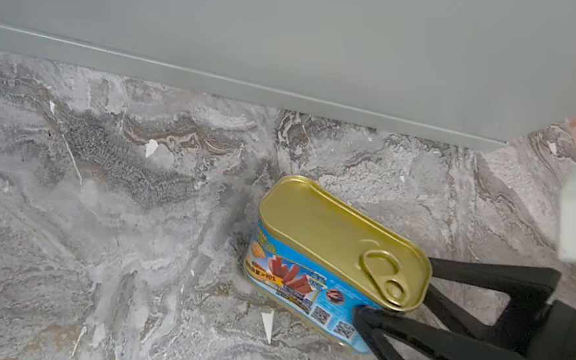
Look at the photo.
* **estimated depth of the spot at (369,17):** 0.271 meters
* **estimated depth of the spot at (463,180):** 0.477 meters
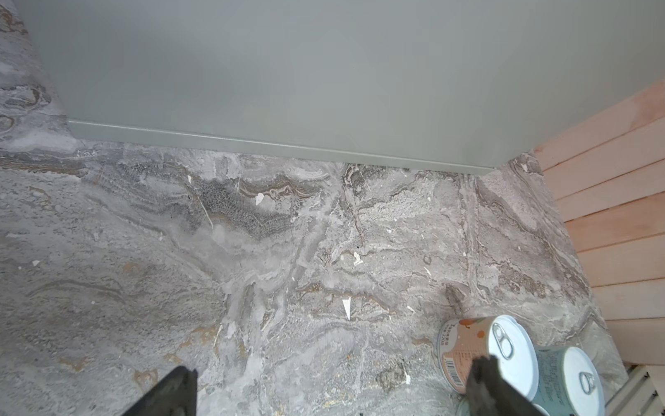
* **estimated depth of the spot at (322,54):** 0.191 meters
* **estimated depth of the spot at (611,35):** 0.231 meters
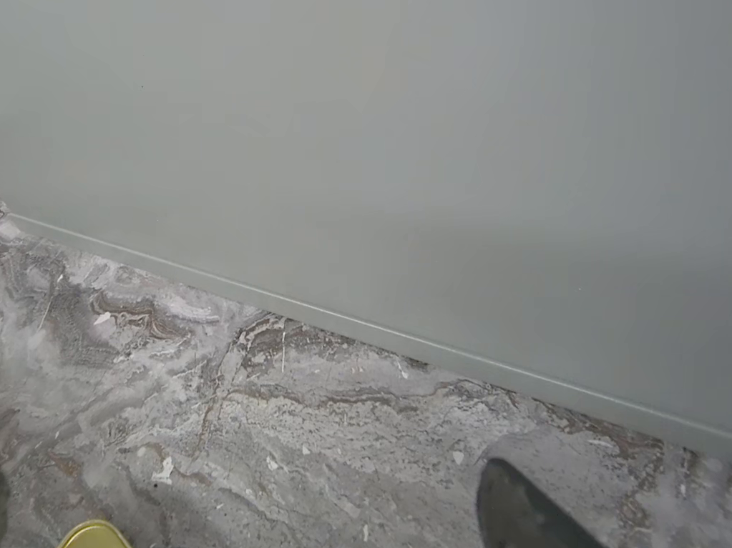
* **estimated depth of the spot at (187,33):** 0.175 meters
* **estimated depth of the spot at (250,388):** 0.290 meters
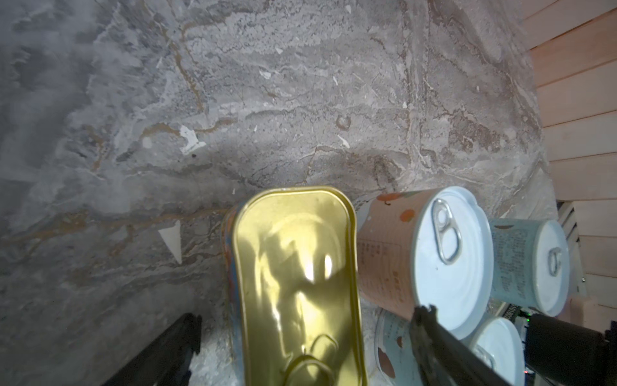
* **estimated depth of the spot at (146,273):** 0.103 meters
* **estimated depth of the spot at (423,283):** 0.106 meters
